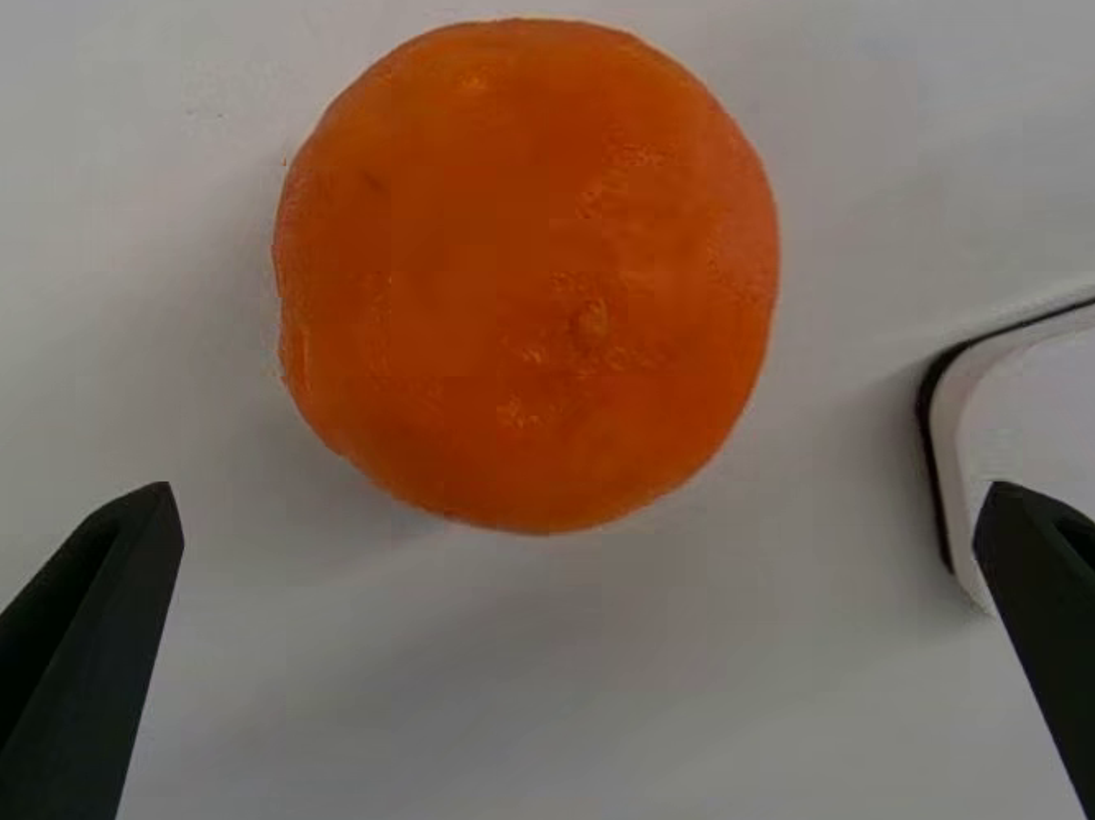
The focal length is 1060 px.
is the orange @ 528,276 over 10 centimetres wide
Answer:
No.
